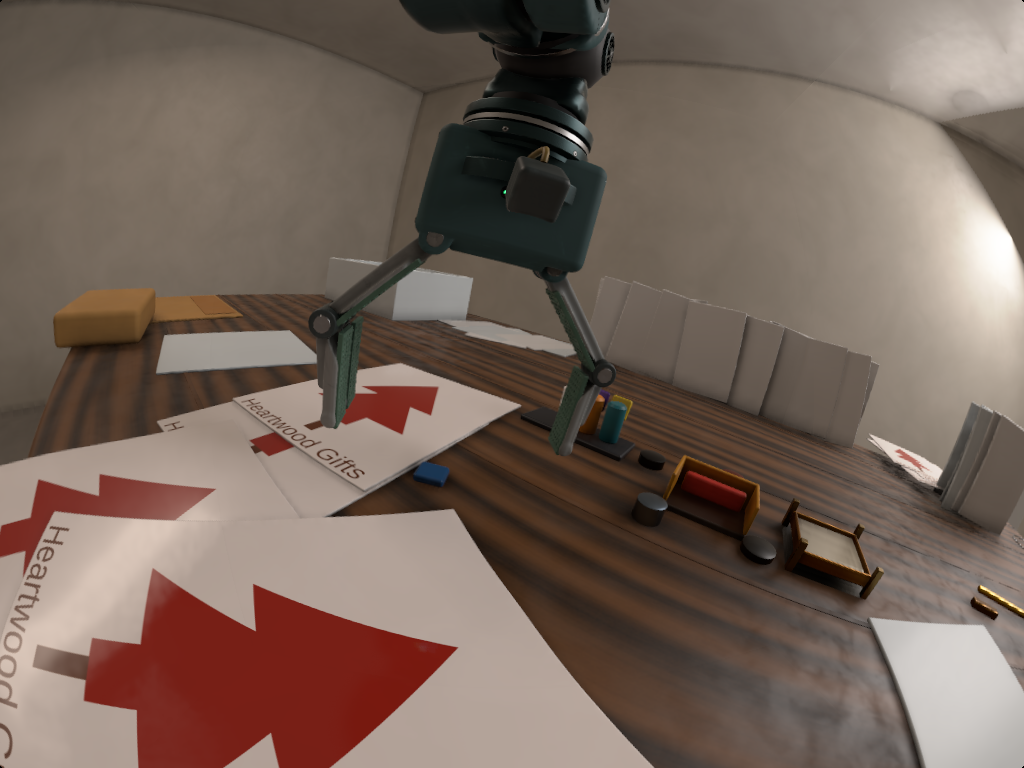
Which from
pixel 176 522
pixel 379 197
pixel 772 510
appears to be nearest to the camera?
pixel 176 522

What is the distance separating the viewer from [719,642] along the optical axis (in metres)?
0.177

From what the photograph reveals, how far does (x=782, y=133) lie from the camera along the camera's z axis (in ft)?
4.172

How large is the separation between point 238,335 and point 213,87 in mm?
2252

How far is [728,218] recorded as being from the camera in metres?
1.533

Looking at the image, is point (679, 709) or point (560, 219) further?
point (560, 219)

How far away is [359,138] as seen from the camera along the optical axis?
230.3 cm

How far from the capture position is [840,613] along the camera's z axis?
0.621 ft

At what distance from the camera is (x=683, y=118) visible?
154.4 centimetres

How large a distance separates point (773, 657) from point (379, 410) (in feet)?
1.392

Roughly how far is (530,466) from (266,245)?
8.460 ft

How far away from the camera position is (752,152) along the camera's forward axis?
1.388m

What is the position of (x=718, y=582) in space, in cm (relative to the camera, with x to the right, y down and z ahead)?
(15.5, 14.9, 23.4)

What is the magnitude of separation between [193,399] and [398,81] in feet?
10.424

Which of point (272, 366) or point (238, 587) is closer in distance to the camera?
point (238, 587)

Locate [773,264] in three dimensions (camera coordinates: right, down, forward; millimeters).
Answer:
(1218, -556, 1447)

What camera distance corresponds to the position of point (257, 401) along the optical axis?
0.353 metres

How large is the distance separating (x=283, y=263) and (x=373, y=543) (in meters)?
2.676

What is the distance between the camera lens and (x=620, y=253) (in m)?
1.881

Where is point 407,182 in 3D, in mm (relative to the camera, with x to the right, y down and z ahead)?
(-838, -1616, 2722)

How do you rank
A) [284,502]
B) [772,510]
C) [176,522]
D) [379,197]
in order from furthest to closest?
[379,197] > [772,510] > [284,502] > [176,522]

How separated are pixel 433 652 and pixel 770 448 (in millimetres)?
647
